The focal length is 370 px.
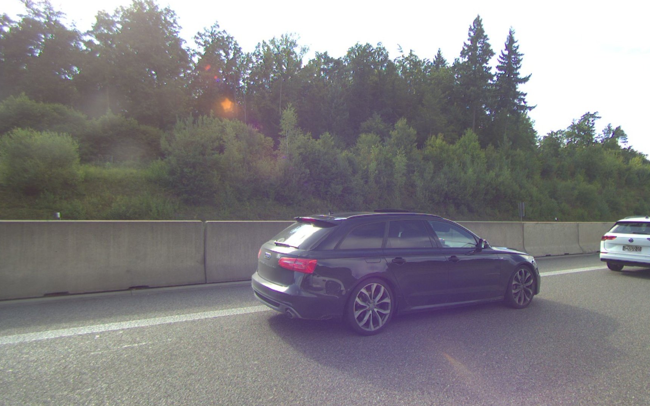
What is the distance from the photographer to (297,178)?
3314cm

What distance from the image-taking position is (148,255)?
6838 millimetres

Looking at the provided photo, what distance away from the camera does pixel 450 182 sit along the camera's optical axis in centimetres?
4202

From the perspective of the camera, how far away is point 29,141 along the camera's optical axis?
2361cm

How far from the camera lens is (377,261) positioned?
445 cm

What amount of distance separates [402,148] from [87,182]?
32.4 metres

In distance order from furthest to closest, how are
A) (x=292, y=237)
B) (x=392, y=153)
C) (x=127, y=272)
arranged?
(x=392, y=153) → (x=127, y=272) → (x=292, y=237)

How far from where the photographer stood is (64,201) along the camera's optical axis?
2415 centimetres

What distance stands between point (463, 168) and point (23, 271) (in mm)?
44865

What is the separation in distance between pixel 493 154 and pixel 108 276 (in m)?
54.9

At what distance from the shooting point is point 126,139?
34798 mm

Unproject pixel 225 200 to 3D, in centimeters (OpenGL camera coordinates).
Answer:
(-763, 16, -2886)

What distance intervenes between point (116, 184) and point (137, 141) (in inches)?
370

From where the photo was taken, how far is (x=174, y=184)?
93.5 ft

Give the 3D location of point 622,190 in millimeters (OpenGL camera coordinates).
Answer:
(59267, 2293, -73572)

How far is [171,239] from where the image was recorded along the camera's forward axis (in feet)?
23.2

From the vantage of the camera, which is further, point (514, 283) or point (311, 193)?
point (311, 193)

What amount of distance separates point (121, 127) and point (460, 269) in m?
36.7

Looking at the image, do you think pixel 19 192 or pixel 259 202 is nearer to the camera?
pixel 19 192

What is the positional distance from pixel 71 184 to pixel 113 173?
3.07 m

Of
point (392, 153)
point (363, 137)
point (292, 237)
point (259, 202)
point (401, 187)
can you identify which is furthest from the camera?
point (363, 137)

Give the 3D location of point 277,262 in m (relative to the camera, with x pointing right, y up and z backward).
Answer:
(-0.53, -0.65, -4.19)

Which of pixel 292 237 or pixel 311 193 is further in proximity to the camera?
pixel 311 193
